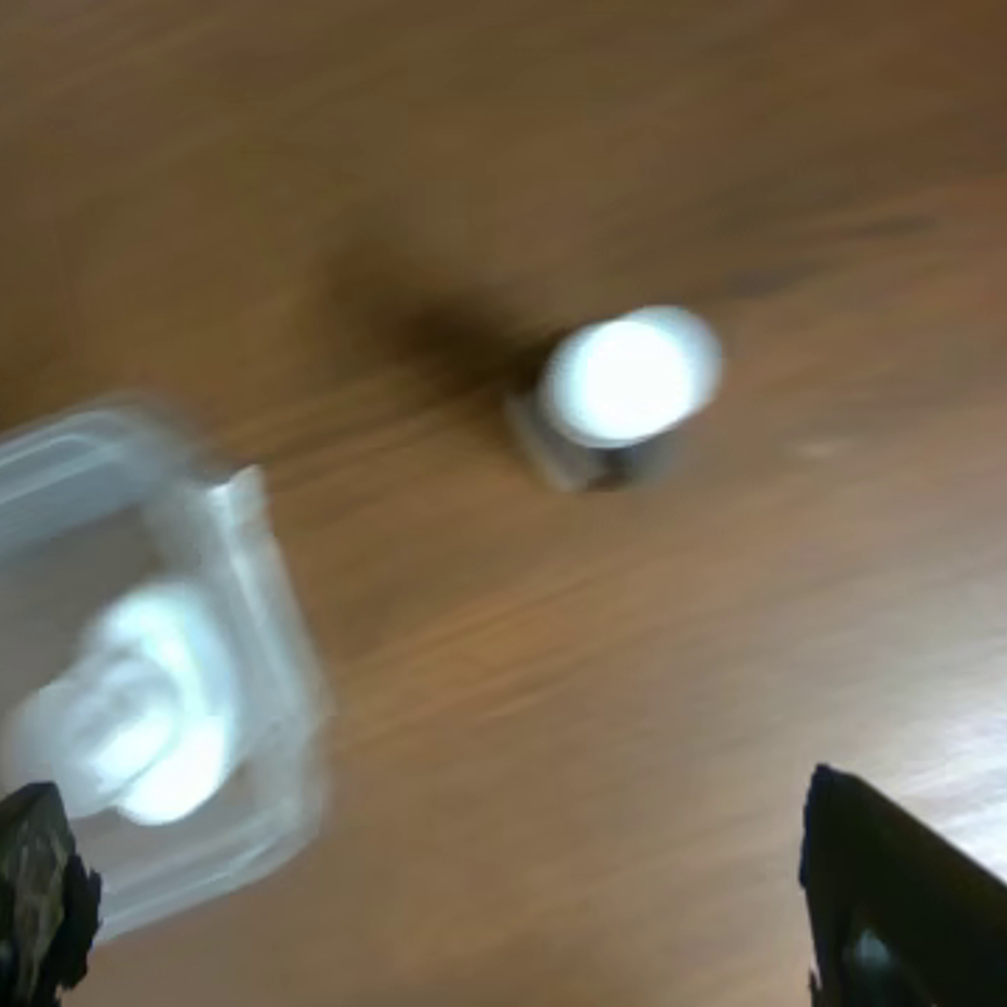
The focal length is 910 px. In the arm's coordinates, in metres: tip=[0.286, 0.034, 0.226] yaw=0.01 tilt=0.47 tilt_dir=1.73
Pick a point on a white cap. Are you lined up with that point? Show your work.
White cap: at (627, 381)
Going straight down, the gripper lands at: (454, 622)
Offset right in the image: about 0.044 m
Offset up in the image: about 0.070 m
Image right, in the arm's axes = (cos(yaw), sin(yaw)) = (cos(0.01), sin(0.01)) = (1.000, 0.010)
Image up, in the arm's axes = (-sin(yaw), cos(yaw)) = (-0.010, 1.000)
Move = offset right * image right + offset up * image up = 0.044 * (1.000, 0.010) + 0.070 * (-0.010, 1.000) = (0.043, 0.070) m
Target = tip + move = (0.286, 0.034) + (0.043, 0.070) = (0.329, 0.104) m
Distance to move = sqrt(0.043^2 + 0.070^2) = 0.082 m
Lined up (within 0.02 m)? 0.082 >= 0.02, so no
